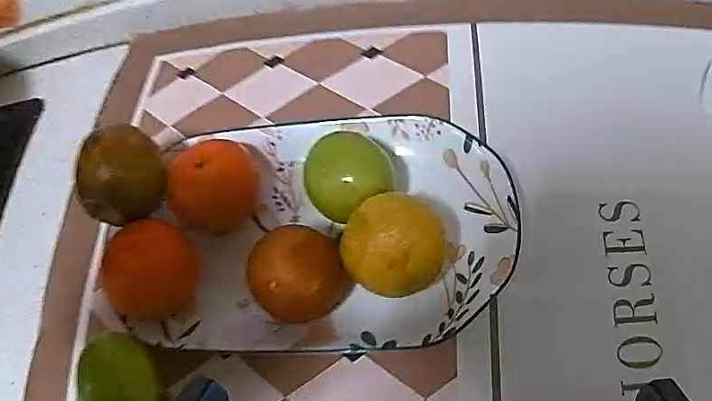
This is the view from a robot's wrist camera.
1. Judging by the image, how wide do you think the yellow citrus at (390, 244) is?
5.6 centimeters
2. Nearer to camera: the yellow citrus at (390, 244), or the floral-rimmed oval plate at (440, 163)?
the yellow citrus
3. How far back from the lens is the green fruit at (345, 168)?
31.6 centimeters
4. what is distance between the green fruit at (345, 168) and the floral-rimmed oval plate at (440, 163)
7.2 centimeters
